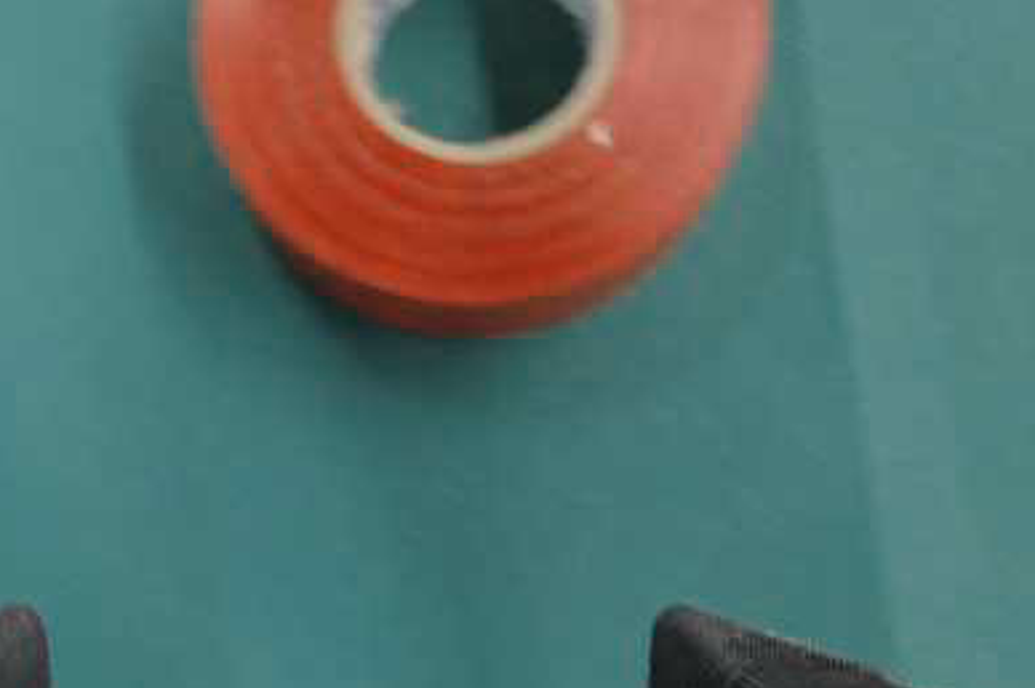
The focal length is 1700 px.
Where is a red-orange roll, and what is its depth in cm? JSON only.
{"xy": [494, 236], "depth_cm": 21.9}
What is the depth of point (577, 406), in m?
0.234
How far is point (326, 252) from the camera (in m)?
0.220
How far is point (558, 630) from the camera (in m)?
0.231
